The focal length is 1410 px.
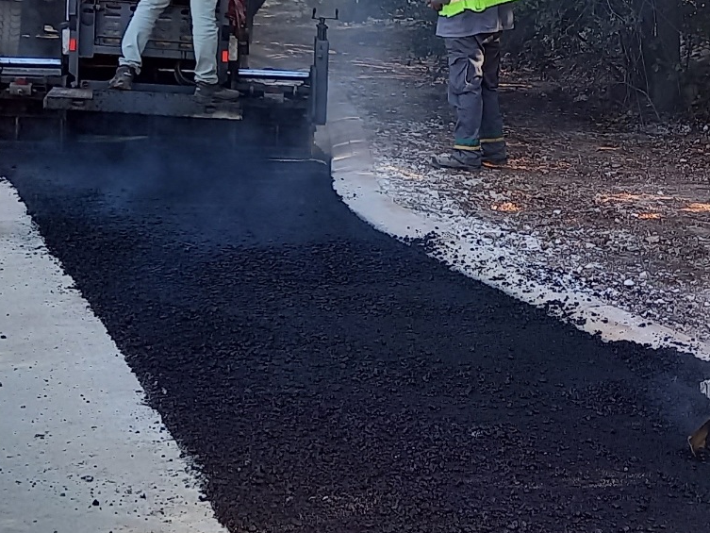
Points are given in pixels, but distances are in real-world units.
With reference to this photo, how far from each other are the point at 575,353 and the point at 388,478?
1.28m

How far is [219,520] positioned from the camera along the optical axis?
3.66 metres

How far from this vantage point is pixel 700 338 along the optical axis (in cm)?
513

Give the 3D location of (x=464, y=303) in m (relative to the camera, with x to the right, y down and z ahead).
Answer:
(0.43, 0.14, 5.56)

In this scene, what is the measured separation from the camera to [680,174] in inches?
343

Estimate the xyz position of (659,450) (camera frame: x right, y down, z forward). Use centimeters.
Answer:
(86, 53, 396)

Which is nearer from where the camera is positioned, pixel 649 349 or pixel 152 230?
pixel 649 349

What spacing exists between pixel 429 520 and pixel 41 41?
6638 mm

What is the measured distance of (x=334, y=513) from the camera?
3639 mm

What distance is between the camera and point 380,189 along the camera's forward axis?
791cm

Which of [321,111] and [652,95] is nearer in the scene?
[321,111]

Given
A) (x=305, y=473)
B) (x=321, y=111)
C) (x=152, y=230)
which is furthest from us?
(x=321, y=111)

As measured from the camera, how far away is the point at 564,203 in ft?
25.2

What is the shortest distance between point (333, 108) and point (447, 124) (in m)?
1.09

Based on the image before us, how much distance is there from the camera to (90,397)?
459 centimetres

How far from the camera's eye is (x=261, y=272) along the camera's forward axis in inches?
237

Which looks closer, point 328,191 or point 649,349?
point 649,349

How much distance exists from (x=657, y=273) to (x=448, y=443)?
2.37 m

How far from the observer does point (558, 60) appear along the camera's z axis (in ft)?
39.9

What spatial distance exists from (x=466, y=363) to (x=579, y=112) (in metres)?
6.71

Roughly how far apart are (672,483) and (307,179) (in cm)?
465

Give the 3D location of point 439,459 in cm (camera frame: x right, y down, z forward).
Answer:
(24, 53, 396)

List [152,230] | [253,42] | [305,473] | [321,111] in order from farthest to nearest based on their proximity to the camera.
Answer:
1. [253,42]
2. [321,111]
3. [152,230]
4. [305,473]
